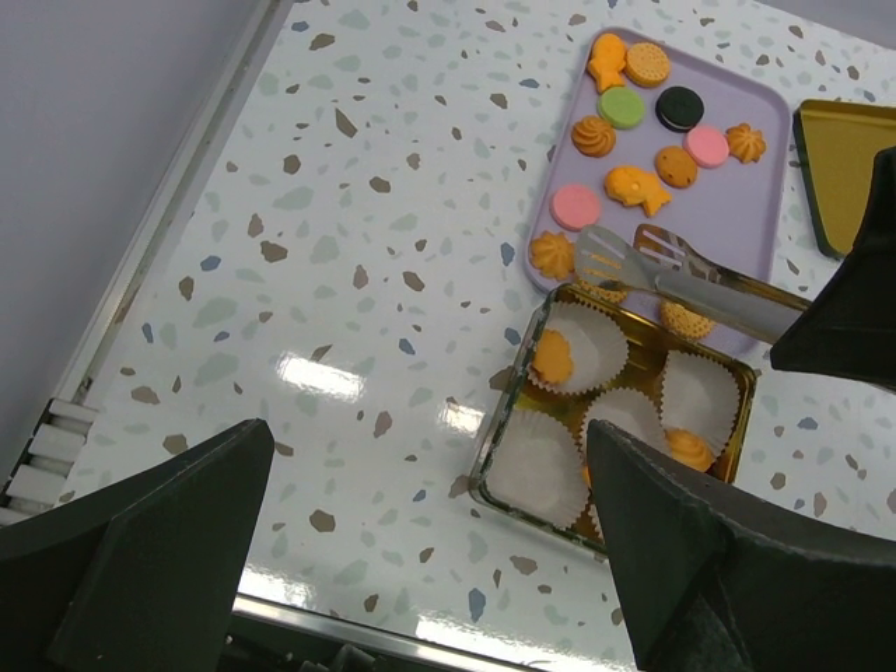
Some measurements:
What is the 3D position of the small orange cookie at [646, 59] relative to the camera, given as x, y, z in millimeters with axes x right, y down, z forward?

(187, -278, 535)

